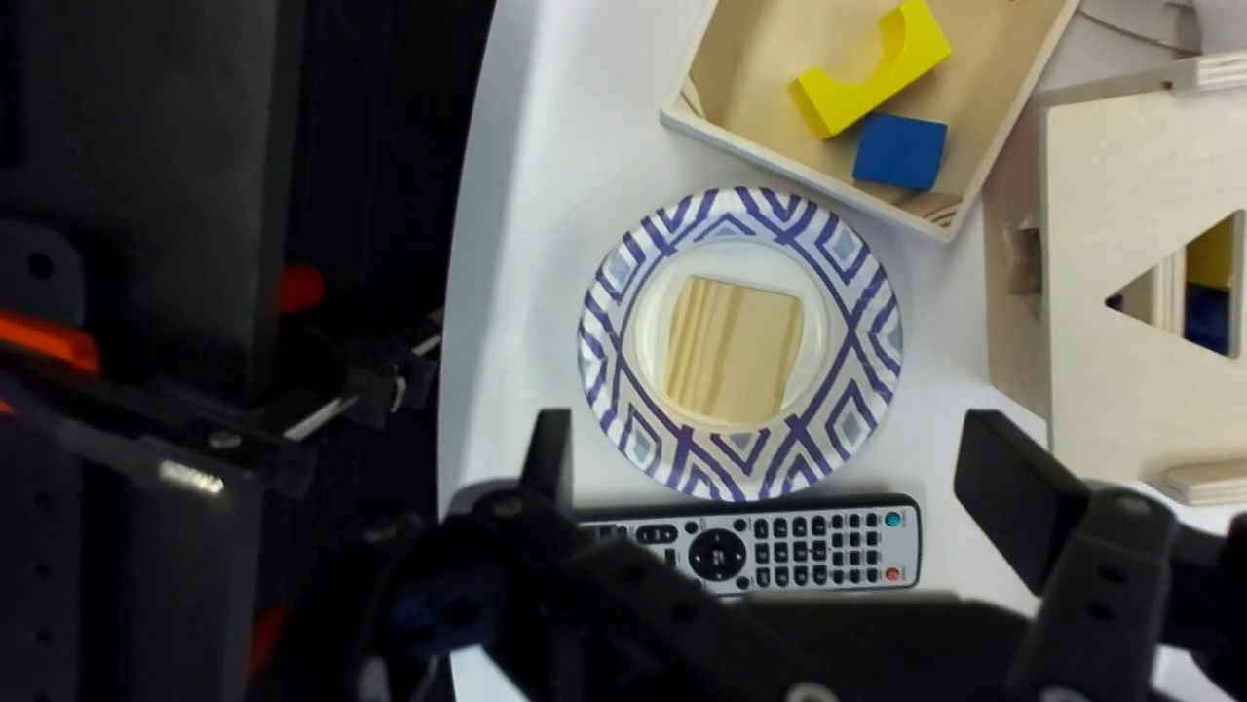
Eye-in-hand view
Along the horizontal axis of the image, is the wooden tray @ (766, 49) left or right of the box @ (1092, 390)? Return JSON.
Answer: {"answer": "left"}
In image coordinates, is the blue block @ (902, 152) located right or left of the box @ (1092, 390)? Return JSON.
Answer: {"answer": "left"}
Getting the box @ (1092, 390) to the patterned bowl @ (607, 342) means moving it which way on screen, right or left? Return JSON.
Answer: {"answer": "left"}
